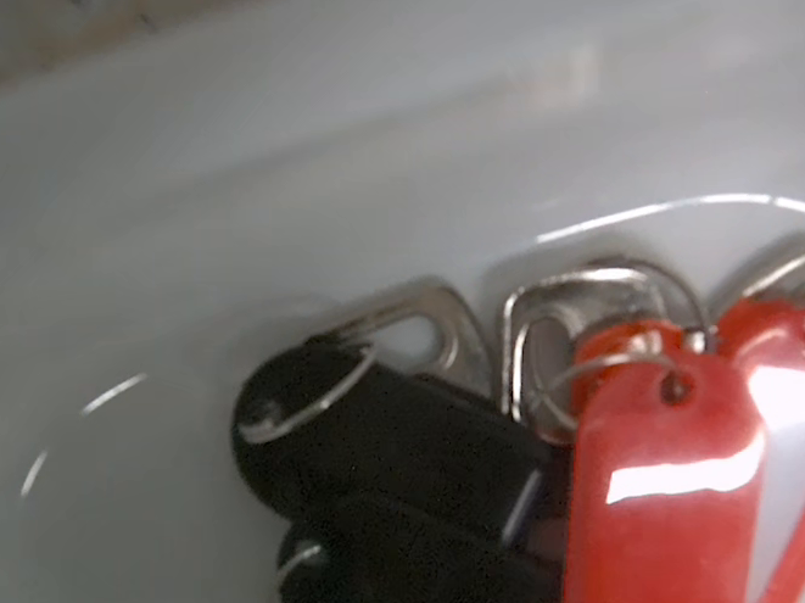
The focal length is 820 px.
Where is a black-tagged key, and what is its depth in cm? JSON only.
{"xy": [340, 426], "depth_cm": 9.9}
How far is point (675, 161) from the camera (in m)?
0.094
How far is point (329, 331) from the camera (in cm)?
10.0
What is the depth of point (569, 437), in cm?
10.1
